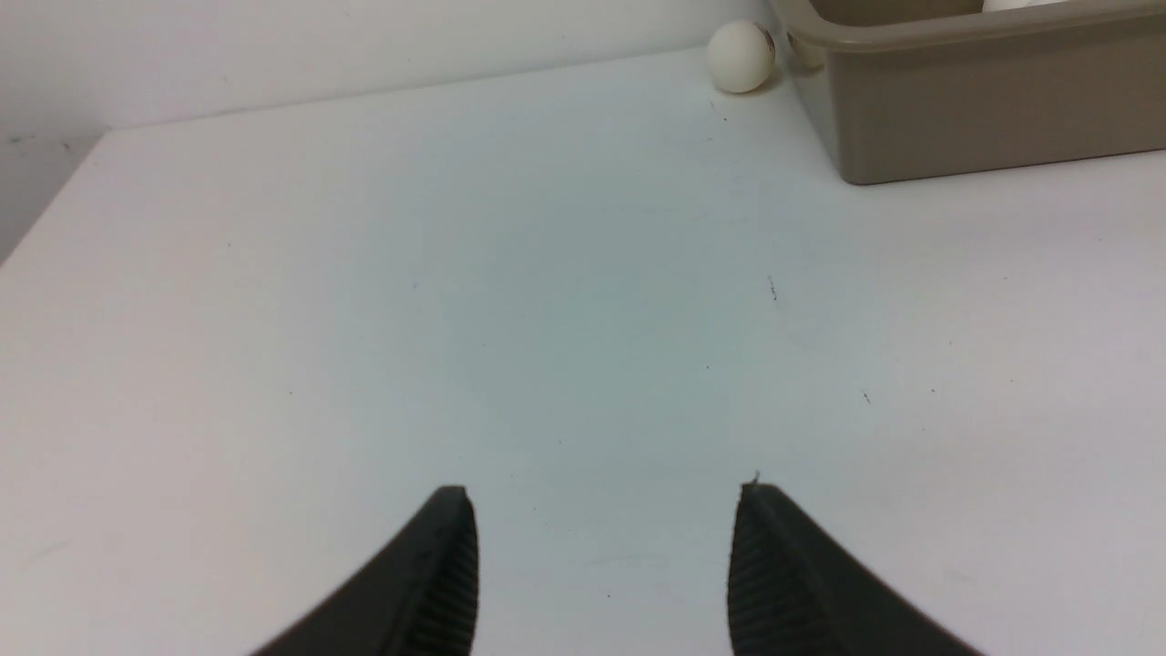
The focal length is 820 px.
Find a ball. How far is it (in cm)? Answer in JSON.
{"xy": [742, 51], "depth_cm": 49.1}
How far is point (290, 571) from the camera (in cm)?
28.8
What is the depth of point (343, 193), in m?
0.48
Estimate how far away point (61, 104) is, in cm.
57.3
